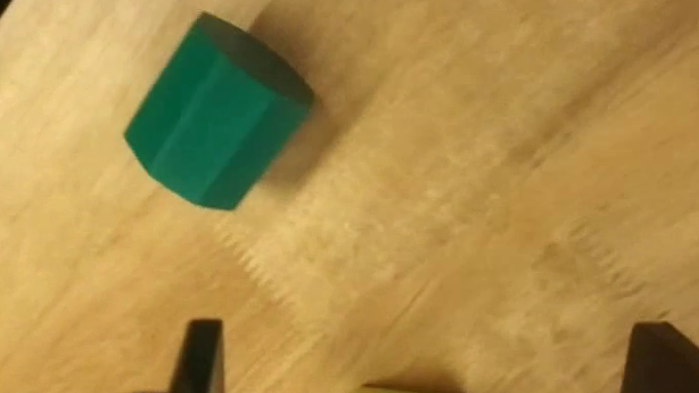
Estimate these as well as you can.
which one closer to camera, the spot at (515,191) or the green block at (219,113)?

the green block at (219,113)

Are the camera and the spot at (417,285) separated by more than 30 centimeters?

no

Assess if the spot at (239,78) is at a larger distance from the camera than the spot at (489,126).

no

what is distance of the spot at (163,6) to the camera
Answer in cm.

about 22.7 centimeters

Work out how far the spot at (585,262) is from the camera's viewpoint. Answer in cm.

about 21.3 centimeters

